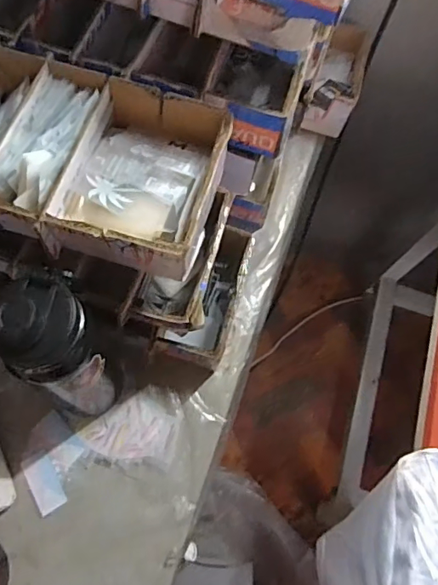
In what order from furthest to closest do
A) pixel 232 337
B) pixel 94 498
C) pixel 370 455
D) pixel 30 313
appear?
pixel 370 455
pixel 232 337
pixel 94 498
pixel 30 313

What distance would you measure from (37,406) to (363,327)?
3.450 ft

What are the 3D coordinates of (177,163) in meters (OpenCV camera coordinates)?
(-0.041, -0.125, 0.468)

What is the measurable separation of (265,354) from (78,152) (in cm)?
105.1

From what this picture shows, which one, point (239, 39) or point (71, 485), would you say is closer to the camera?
point (239, 39)

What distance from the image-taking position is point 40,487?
575 millimetres

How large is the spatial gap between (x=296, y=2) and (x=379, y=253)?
3.438 ft

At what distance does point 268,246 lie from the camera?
677mm

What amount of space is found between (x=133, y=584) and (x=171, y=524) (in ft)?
0.21

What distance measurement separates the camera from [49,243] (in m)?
0.44

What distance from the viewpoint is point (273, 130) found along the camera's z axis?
0.49m

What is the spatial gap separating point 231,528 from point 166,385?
0.37 metres

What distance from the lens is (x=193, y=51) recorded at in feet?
1.86

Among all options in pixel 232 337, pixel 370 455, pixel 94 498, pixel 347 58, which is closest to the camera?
pixel 94 498

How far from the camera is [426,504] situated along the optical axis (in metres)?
0.47

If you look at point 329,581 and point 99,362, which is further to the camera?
point 329,581

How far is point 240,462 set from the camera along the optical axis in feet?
4.32

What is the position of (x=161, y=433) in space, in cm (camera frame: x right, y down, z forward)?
(-6.7, 15.9, 59.2)

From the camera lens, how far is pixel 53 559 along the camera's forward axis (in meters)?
0.55

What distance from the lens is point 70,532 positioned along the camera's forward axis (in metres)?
0.56

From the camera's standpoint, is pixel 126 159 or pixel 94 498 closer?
pixel 126 159

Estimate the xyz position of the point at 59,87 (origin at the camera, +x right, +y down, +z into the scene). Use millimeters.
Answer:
(-157, -202, 465)

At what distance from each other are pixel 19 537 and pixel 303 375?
0.96 metres
